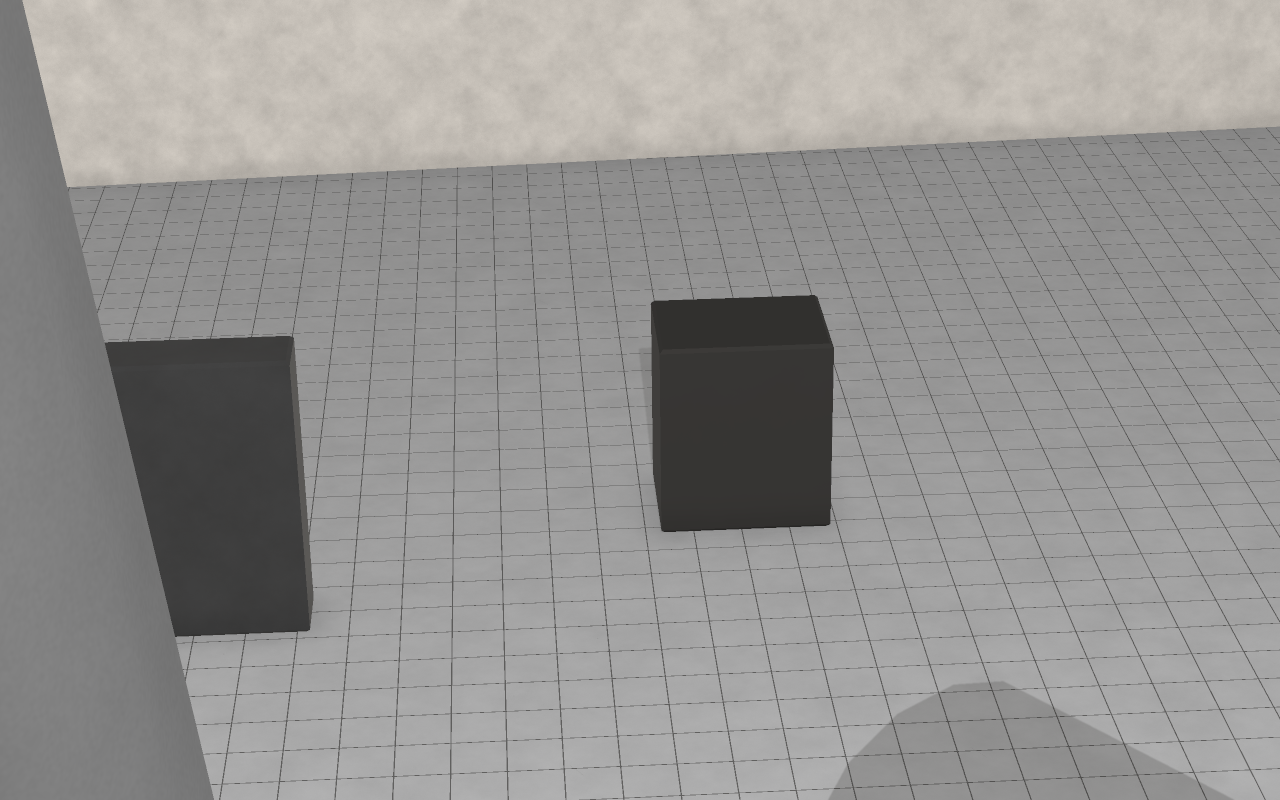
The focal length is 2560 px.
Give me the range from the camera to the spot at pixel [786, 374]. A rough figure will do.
2.8m
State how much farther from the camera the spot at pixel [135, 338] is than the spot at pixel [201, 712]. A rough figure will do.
0.9m
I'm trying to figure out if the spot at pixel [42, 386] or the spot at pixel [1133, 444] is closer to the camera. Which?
the spot at pixel [42, 386]
